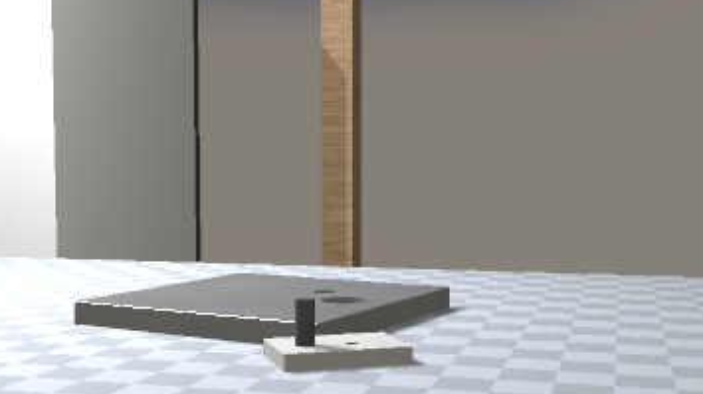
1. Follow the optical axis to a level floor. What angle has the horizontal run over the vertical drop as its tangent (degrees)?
88 deg.
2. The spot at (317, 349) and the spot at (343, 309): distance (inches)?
4.4 inches.
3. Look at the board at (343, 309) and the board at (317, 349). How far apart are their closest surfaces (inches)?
0.2 inches.
